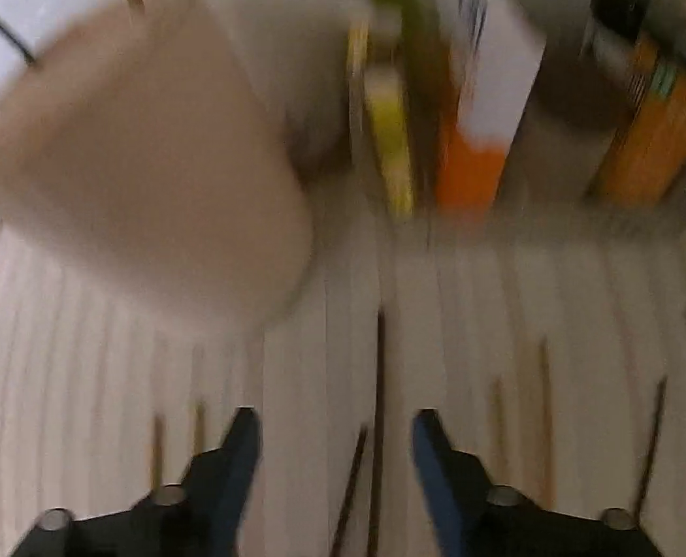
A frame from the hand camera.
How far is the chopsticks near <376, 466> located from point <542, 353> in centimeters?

about 13 centimeters

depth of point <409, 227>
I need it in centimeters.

about 30 centimeters

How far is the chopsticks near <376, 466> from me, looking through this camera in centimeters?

about 24 centimeters

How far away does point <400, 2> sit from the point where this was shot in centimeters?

about 20 centimeters

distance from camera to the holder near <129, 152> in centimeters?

about 14 centimeters

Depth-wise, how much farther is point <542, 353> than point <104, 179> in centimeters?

about 11 centimeters

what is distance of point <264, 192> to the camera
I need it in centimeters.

about 23 centimeters

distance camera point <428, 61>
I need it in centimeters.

about 23 centimeters

